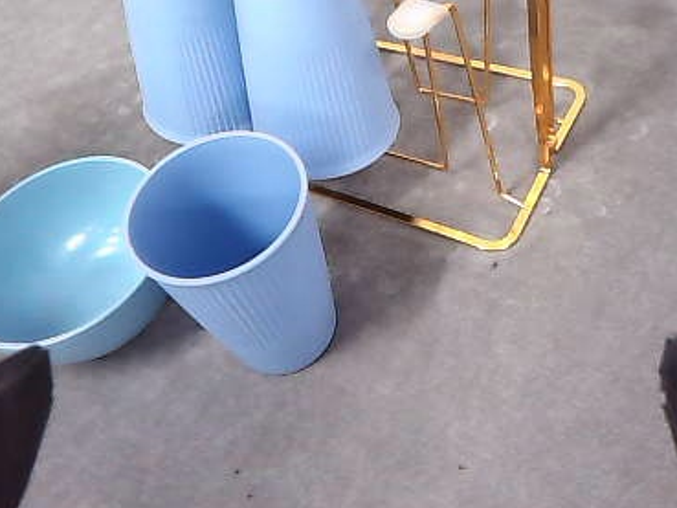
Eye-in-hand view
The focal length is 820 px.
Query: If the robot kept only the left half of the image, would the cup still be visible?
Result: yes
Query: If the cup were removed, would the number of items to the left of the gripper, from the camera's view, go down?
Result: yes
Query: Sorting the image centre and the bowl @ x=44, y=270 by x descending, which comes first, the object or the centre?
Result: the centre
Query: Should a person facing the camera turn left to look at the bowl @ x=44, y=270?
Result: no
